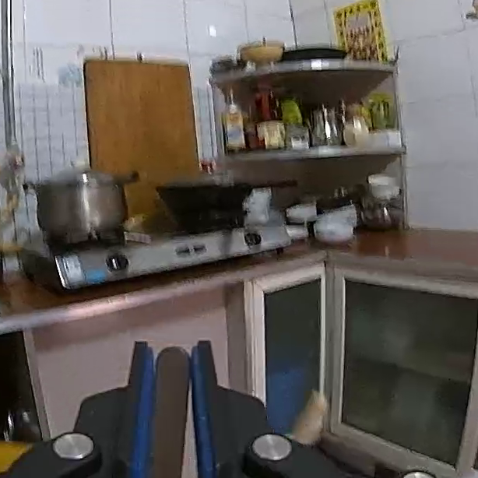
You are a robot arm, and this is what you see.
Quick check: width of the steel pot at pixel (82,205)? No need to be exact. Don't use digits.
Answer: twenty-four centimetres
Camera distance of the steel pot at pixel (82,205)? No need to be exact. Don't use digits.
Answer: one hundred twenty-one centimetres
